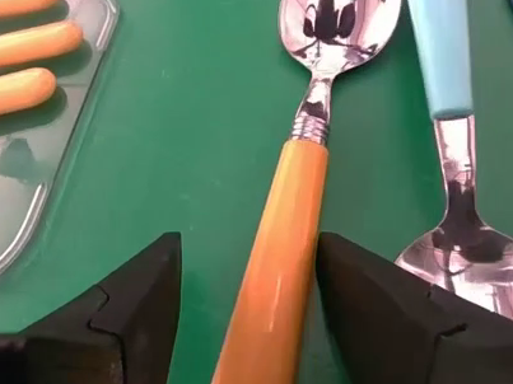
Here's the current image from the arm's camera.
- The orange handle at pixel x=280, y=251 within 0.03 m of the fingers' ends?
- Yes
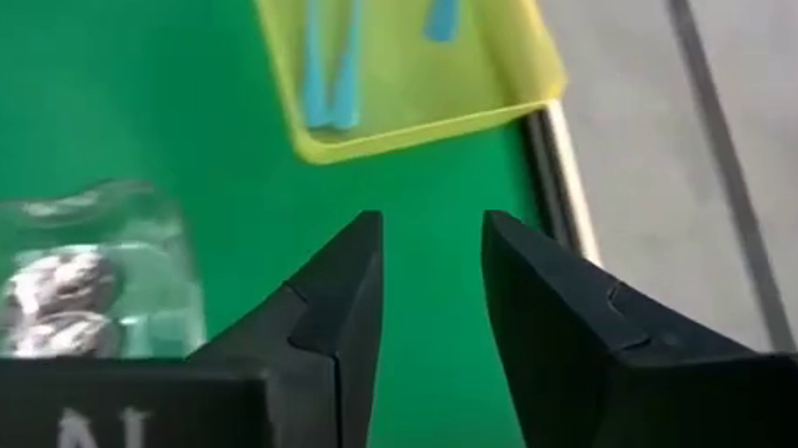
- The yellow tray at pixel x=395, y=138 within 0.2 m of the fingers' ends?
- No
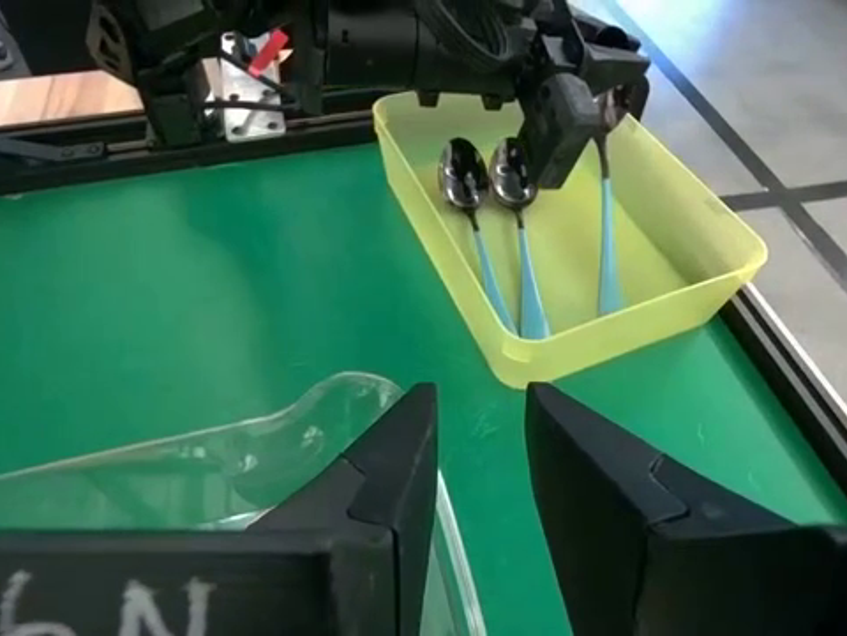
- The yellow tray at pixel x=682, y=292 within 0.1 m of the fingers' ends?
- No
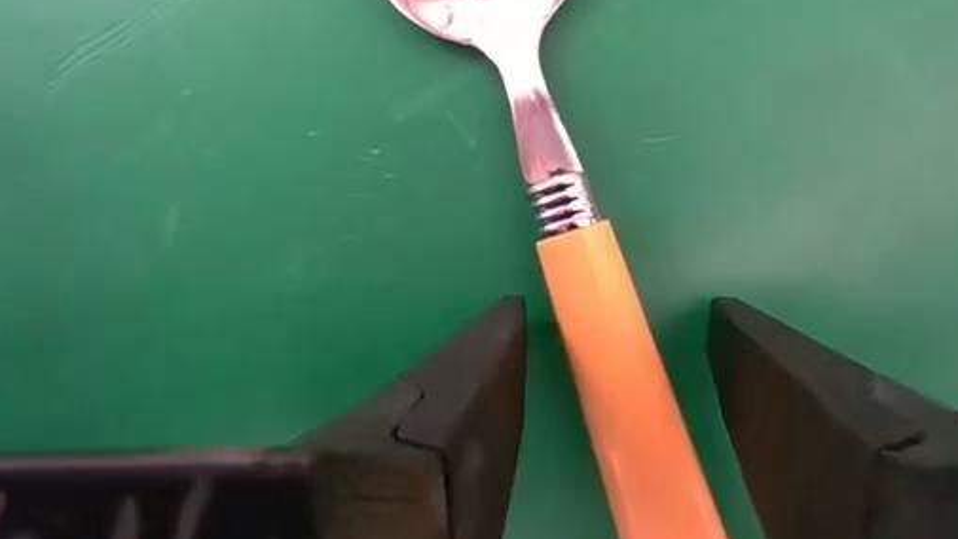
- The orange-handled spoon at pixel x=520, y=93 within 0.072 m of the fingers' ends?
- Yes
